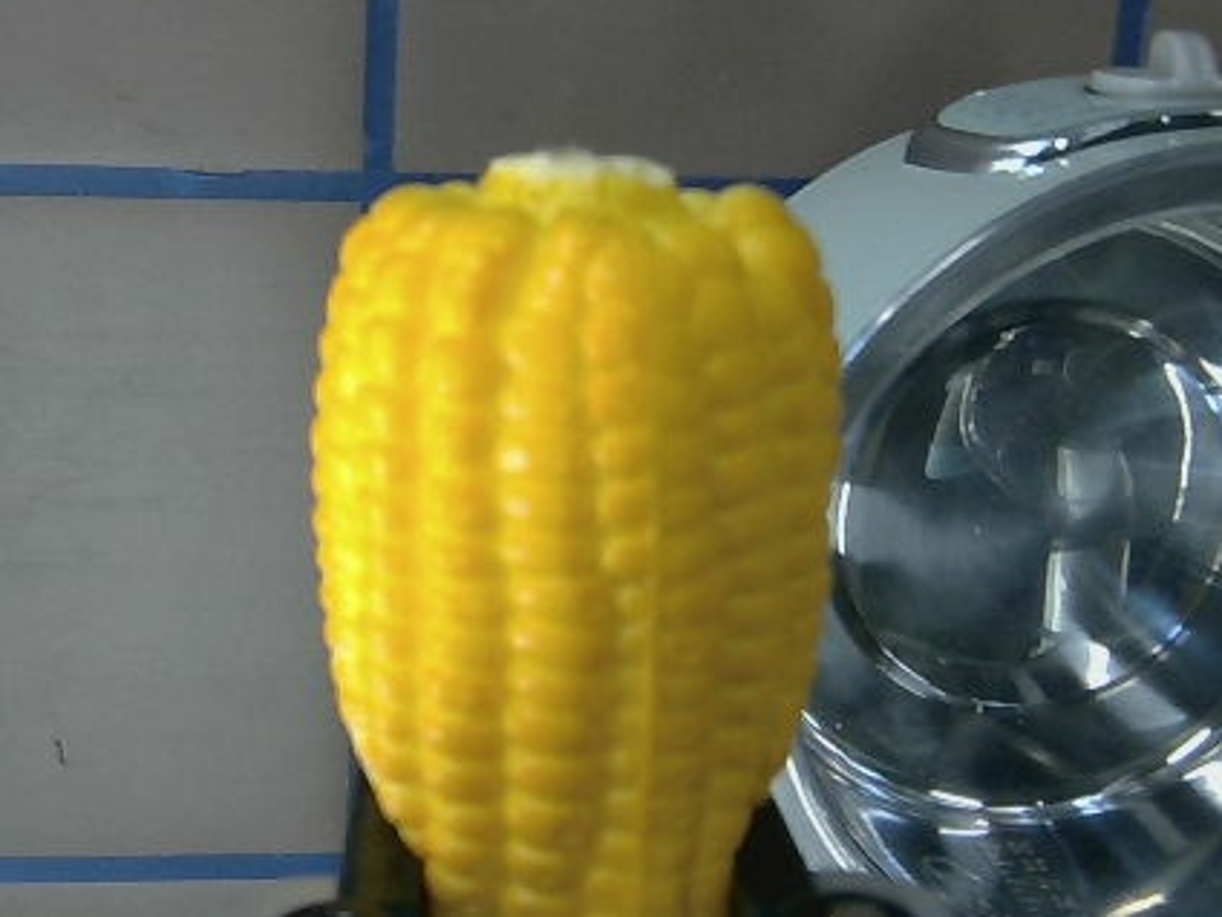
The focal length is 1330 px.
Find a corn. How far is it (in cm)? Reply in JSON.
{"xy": [574, 442], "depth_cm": 11.2}
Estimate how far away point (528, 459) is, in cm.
11.3
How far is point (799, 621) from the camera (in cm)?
12.5
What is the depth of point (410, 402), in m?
0.116
